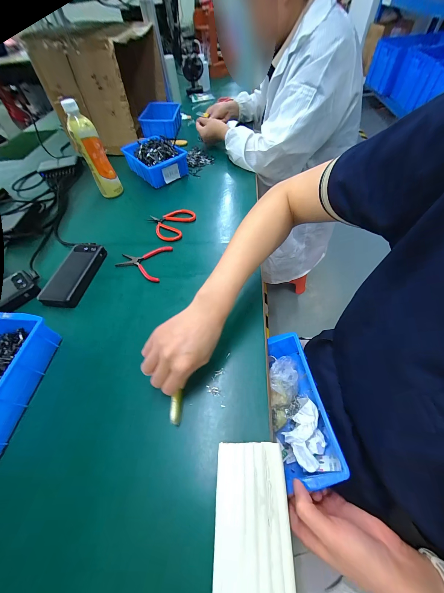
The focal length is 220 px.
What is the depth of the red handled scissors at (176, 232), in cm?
55.2
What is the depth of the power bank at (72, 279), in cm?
47.0
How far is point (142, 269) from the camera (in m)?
0.482
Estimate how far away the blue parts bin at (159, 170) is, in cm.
69.4
